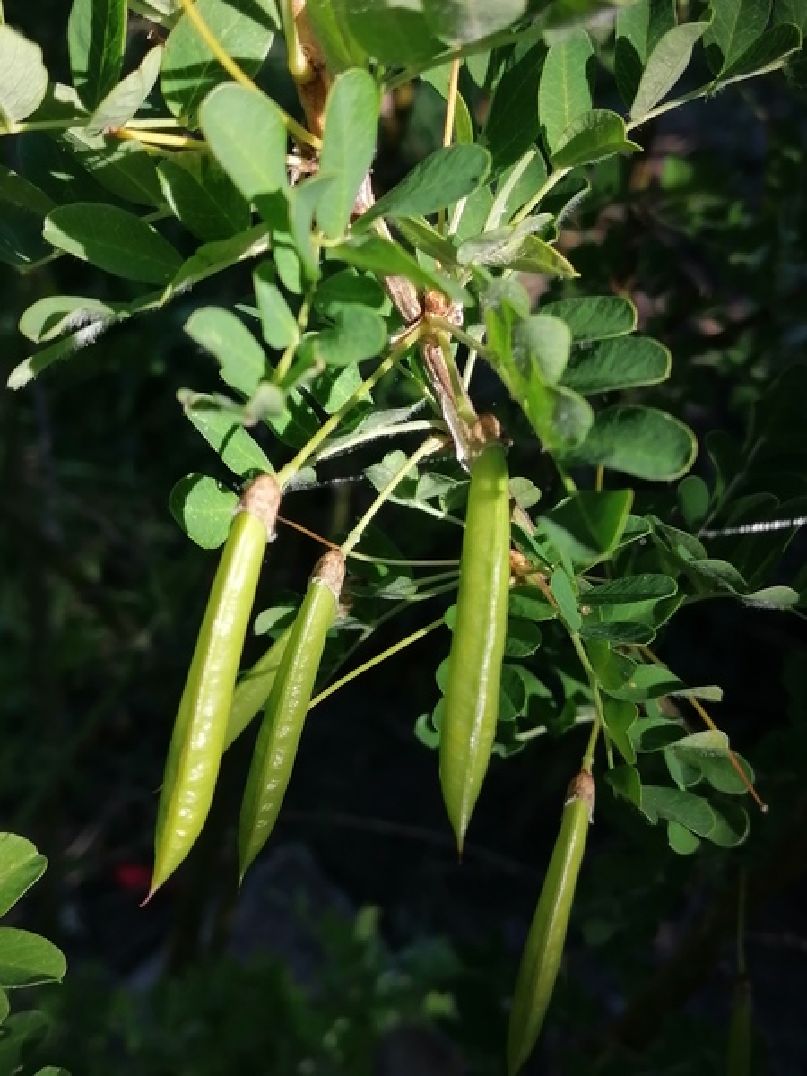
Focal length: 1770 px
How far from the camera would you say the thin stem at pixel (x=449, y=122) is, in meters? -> Approximately 0.203 meters
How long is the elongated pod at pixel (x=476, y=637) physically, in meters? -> Approximately 0.044 meters
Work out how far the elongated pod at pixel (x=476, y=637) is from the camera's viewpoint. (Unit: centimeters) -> Approximately 18.3 centimeters
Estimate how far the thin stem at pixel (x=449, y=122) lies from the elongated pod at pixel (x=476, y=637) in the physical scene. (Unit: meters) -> Approximately 0.061 meters
